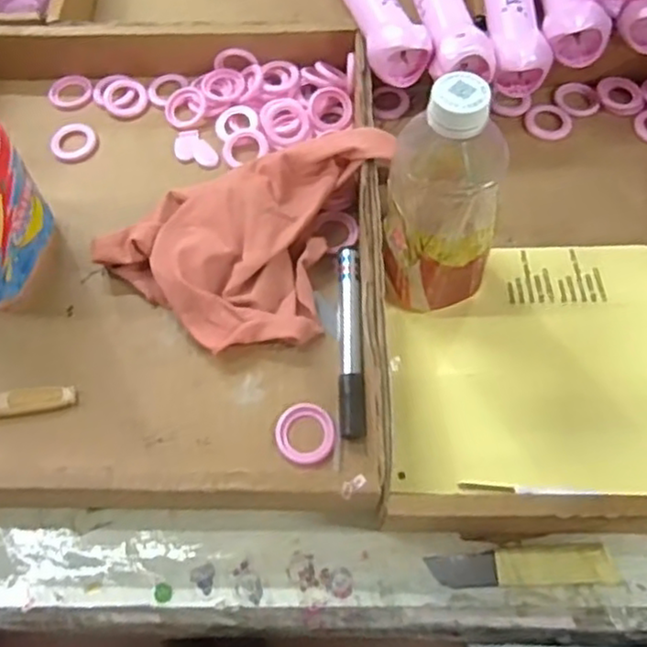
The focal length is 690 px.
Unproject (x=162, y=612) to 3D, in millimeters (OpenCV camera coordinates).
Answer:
(-92, 160, 420)

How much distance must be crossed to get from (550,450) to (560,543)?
5.4 centimetres

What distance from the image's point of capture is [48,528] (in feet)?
1.425

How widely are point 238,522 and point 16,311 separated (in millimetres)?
218

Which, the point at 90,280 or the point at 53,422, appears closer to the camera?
the point at 53,422

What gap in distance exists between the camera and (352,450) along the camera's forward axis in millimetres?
449

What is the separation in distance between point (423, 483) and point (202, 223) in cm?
22.7

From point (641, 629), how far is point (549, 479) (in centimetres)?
8.7

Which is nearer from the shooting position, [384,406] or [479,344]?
[384,406]

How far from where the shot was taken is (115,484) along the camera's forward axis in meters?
0.388

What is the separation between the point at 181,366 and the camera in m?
0.477

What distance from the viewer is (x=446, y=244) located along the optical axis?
0.410 meters

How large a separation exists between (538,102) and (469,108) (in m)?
0.281

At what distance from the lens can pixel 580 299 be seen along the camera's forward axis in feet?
1.598

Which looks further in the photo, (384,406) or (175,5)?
(175,5)

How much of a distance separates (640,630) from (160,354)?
1.082 feet

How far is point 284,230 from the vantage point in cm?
48.0

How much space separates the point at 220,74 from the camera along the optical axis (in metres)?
0.567

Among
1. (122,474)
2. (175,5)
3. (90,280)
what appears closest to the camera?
(122,474)

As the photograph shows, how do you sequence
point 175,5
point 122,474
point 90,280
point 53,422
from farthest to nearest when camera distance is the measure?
point 175,5 → point 90,280 → point 53,422 → point 122,474

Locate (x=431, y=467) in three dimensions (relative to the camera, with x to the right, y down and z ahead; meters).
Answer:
(0.066, 0.086, 0.449)

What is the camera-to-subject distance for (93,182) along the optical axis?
1.810 feet

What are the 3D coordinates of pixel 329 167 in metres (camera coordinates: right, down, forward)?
(0.004, -0.117, 0.498)
